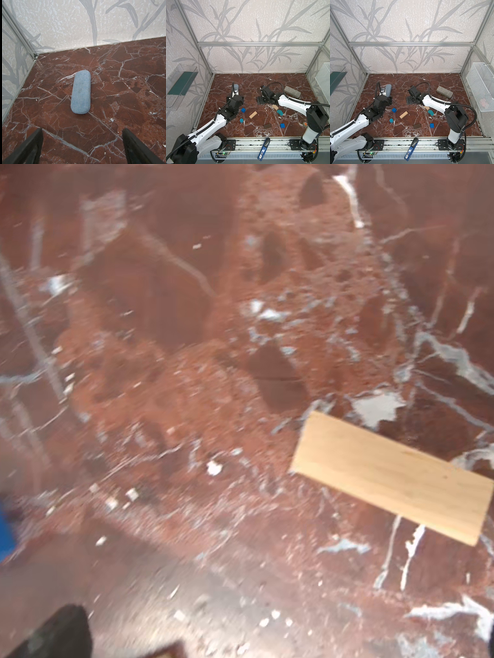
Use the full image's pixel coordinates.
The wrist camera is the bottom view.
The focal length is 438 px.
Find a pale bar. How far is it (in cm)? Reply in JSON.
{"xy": [394, 476], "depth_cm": 17.1}
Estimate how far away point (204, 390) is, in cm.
20.7
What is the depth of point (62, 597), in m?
0.209
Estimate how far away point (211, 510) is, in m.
0.199
